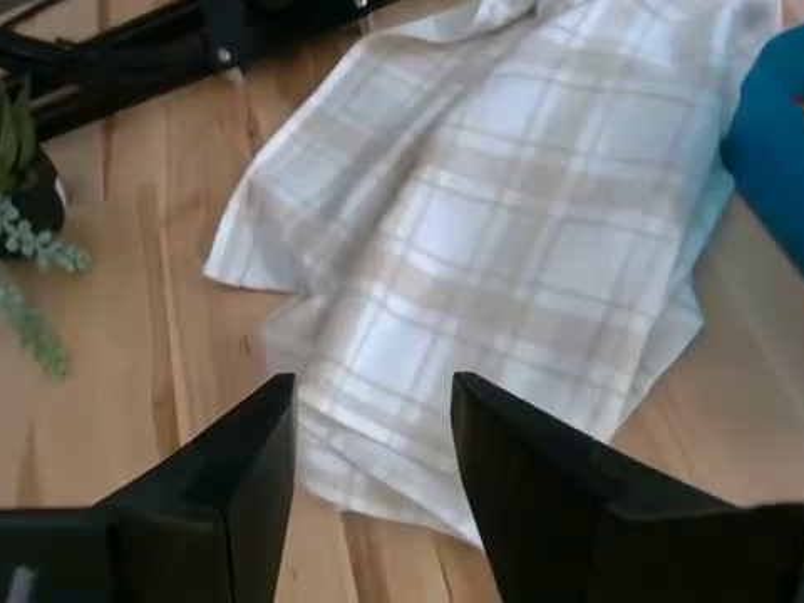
**Question:** Which way is the tupperware @ column 798, row 136 from the fingertips, left or right, and how far? Use a full sentence.
**Answer:** Relative to the jaws, the side-to-side position of the tupperware @ column 798, row 136 is 19.3cm to the right.

**Question:** How far does the camera sit from the tupperware @ column 798, row 136? Use a full sentence.
**Answer:** In this image, the depth of the tupperware @ column 798, row 136 is roughly 23.5cm.

**Question:** In the eye-in-hand camera, how far vertically is the tupperware @ column 798, row 136 from the gripper's approach line? Use a full sentence.
**Answer:** To line the gripper up with the tupperware @ column 798, row 136 in its own frame, it must move 4.1cm up.

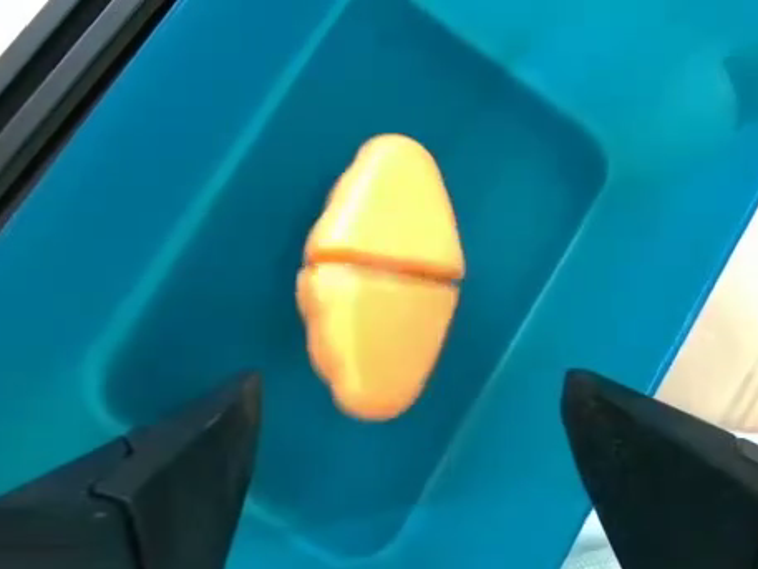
**Question:** Which way is the teal tupperware @ column 92, row 334 from the fingertips, left or right, and how far? Use a full sentence.
**Answer:** Relative to the jaws, the side-to-side position of the teal tupperware @ column 92, row 334 is 9.2cm to the left.

**Question:** How far does the camera sit from the orange carrot @ column 380, row 274? Use a full sentence.
**Answer:** In this image, the depth of the orange carrot @ column 380, row 274 is roughly 13.5cm.

**Question:** In the eye-in-hand camera, how far vertically is the orange carrot @ column 380, row 274 from the gripper's approach line? Use a full sentence.
**Answer:** To line the gripper up with the orange carrot @ column 380, row 274 in its own frame, it must move 1.6cm up.

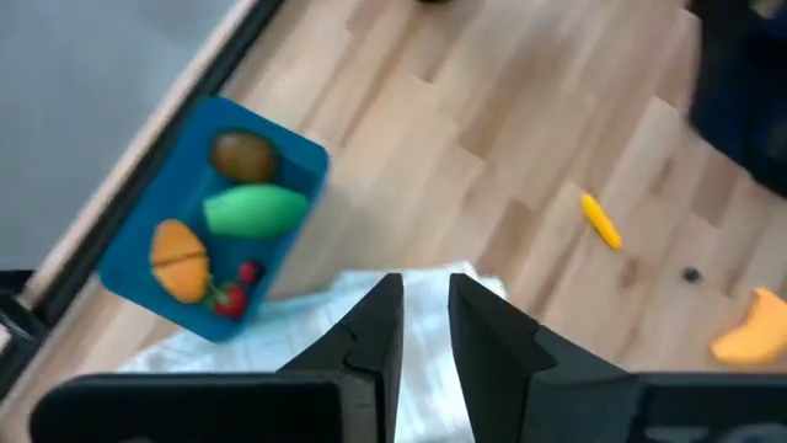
**Question:** Which way is the red strawberry @ column 235, row 292 from the fingertips, left or right, and how far? Use a full sentence.
**Answer:** Relative to the jaws, the side-to-side position of the red strawberry @ column 235, row 292 is 15.7cm to the left.

**Question:** How far does the camera sit from the brown kiwi @ column 242, row 153? Use a full sentence.
**Answer:** In this image, the depth of the brown kiwi @ column 242, row 153 is roughly 36.2cm.

